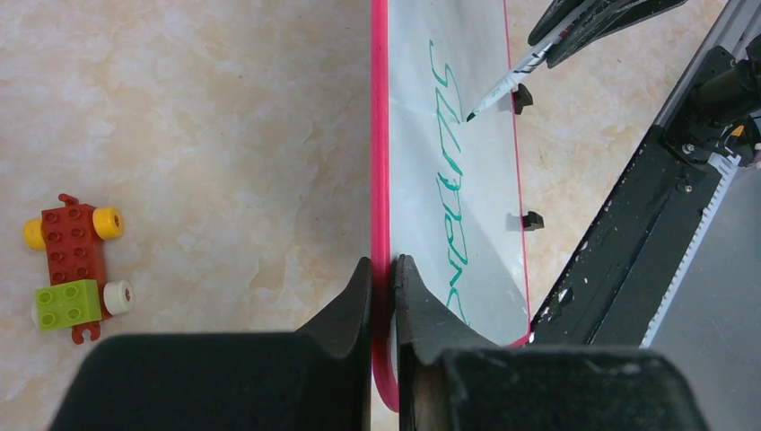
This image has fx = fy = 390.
If each half of the frame held a separate inventory, which half's inventory, left or right, would contain the small brick toy car at pixel (83, 300)?

Left

If the small brick toy car at pixel (83, 300) and the white marker at pixel (532, 60) swapped places, would the small brick toy car at pixel (83, 300) end up farther left in the picture?

No

If rows were numbered upward starting from the bottom edge, which of the small brick toy car at pixel (83, 300) or the white marker at pixel (532, 60) would be in a lower-numbered row?

The small brick toy car

